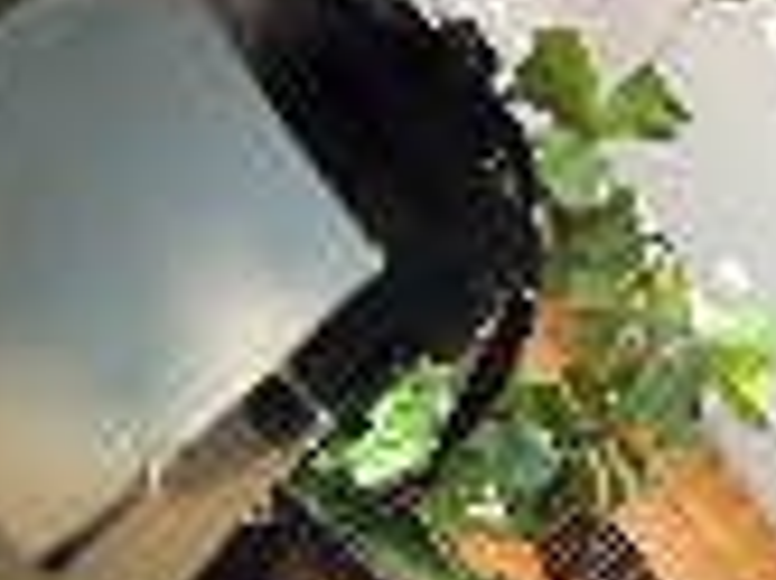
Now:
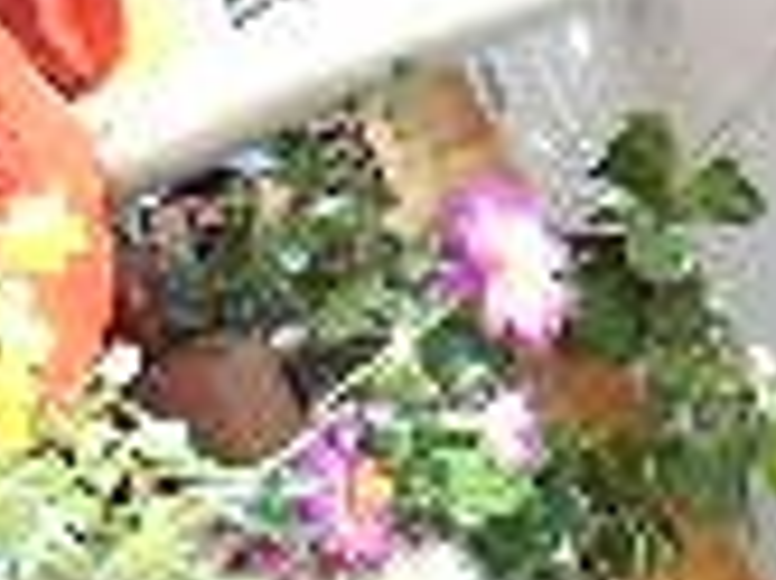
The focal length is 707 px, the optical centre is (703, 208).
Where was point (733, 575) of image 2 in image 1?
[725, 487]
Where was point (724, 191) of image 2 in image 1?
[649, 107]
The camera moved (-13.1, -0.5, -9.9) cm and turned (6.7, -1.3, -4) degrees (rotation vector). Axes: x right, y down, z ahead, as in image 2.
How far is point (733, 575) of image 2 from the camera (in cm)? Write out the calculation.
In image 1: (725, 487)
Lens distortion: too large to triangulate
Estimated depth ~ 609.0 cm
